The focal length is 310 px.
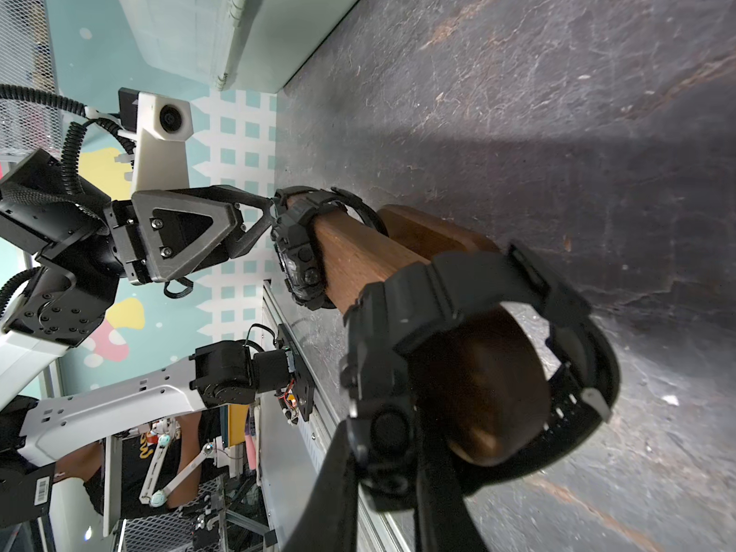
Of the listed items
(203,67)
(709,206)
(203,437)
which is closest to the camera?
(709,206)

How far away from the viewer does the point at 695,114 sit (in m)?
0.101

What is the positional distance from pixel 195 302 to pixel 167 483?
973mm

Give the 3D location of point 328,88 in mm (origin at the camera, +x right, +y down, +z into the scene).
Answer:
(-49, -221, 387)

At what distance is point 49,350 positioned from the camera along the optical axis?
0.334m

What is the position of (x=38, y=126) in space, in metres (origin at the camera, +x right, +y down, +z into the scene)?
(-0.478, -0.202, 0.460)

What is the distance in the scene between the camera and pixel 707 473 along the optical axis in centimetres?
10.4

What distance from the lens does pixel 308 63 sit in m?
0.450

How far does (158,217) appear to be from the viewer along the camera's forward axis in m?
0.247

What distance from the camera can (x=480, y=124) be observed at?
0.595 ft

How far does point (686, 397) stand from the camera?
0.353ft

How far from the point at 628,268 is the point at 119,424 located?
58.3 cm

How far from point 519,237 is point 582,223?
31 millimetres

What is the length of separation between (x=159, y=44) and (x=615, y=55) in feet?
1.750

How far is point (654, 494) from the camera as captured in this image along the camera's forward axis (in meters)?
0.117

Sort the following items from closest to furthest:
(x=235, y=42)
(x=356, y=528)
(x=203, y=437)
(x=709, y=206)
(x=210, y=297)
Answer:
(x=356, y=528) < (x=709, y=206) < (x=235, y=42) < (x=210, y=297) < (x=203, y=437)

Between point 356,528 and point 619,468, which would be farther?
point 619,468

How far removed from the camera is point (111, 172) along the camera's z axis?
61.1cm

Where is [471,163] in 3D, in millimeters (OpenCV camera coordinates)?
(65, -66, 189)

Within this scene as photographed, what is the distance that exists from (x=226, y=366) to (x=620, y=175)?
500 millimetres

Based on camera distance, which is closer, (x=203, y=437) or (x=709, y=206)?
(x=709, y=206)

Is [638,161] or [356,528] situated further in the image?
[638,161]

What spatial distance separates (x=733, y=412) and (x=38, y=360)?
0.520 meters
